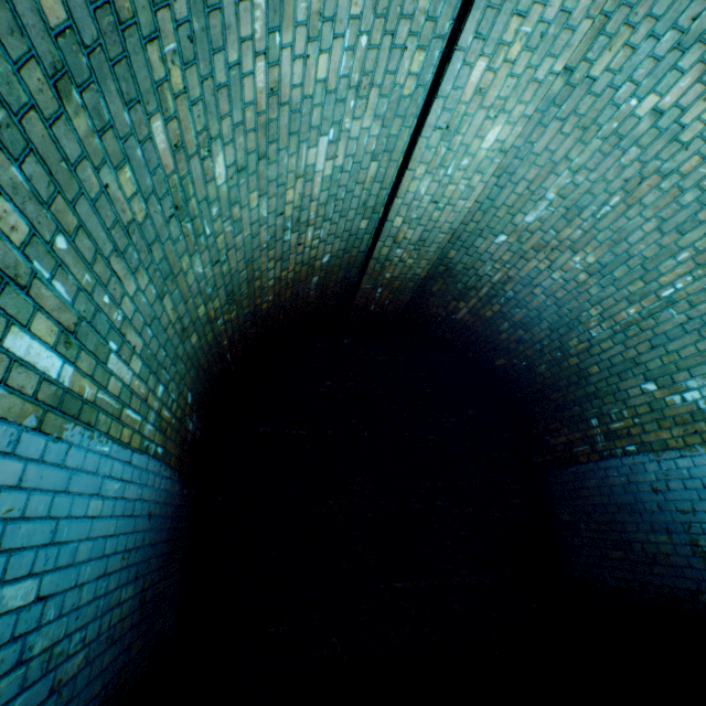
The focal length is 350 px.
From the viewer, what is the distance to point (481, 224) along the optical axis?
3900mm

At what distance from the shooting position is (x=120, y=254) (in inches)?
64.1

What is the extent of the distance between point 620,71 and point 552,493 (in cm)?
460

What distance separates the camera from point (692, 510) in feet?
10.5

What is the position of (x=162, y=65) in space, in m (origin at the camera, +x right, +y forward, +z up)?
(-0.79, 1.46, 1.19)

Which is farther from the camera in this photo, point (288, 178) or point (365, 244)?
point (365, 244)

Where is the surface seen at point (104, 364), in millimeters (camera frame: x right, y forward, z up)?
(-1156, 1641, -54)

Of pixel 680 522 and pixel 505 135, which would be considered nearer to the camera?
pixel 505 135

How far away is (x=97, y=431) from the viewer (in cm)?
164

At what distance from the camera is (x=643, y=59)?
7.93ft

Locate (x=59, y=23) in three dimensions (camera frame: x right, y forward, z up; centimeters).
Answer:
(-86, 104, 97)

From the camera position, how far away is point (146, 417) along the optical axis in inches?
87.7

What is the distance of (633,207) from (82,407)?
4.23 m

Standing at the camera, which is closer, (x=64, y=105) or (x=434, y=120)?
(x=64, y=105)

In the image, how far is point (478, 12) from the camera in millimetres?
2172

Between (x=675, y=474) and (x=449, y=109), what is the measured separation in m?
3.86

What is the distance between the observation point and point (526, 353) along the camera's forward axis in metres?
4.87

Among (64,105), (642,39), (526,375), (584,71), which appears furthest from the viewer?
(526,375)

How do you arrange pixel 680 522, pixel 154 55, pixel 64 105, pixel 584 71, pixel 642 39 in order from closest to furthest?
1. pixel 64 105
2. pixel 154 55
3. pixel 642 39
4. pixel 584 71
5. pixel 680 522

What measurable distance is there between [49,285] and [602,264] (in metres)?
4.31

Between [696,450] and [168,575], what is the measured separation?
4.80 m

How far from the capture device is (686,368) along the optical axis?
10.6ft

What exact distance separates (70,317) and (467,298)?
4.53 m
